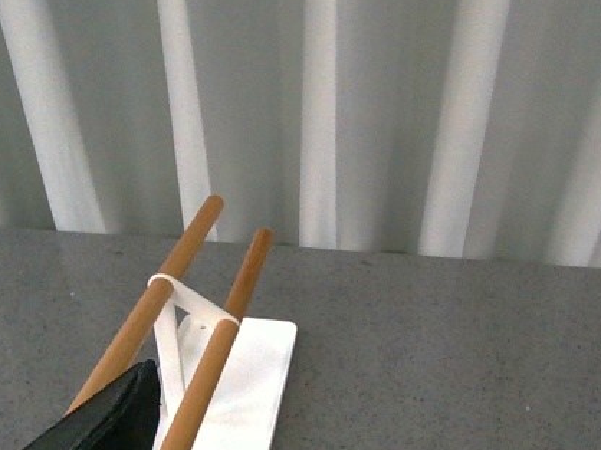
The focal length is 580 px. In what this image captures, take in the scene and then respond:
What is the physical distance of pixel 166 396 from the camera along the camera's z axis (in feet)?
1.37

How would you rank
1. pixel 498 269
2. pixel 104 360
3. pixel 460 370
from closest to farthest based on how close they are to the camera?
pixel 104 360 → pixel 460 370 → pixel 498 269

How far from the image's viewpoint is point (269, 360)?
50.5cm

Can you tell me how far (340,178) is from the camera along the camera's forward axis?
0.63 metres

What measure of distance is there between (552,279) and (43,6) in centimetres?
60.6

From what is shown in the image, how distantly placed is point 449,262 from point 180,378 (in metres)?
0.38

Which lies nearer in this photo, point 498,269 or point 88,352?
point 88,352

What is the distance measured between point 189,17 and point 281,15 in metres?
0.09

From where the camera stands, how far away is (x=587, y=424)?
442mm

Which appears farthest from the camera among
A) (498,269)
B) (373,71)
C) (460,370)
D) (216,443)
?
(498,269)

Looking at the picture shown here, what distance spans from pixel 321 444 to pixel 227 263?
0.29 meters

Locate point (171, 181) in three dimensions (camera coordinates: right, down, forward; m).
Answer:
(-0.152, -0.050, 0.701)

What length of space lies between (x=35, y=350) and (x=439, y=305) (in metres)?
0.39

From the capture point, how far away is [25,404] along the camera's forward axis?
0.46 metres

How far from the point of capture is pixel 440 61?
582 millimetres

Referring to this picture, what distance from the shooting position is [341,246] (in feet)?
2.24

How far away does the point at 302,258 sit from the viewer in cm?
67.7

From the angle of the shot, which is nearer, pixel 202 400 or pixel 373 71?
pixel 202 400

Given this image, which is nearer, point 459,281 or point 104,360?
point 104,360

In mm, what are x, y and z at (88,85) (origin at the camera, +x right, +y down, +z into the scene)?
(-224, -147, 633)

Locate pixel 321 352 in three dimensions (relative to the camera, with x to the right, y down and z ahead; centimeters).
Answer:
(2.0, 11.8, 52.1)

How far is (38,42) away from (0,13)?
43 millimetres

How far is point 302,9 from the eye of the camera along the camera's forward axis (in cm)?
56.7
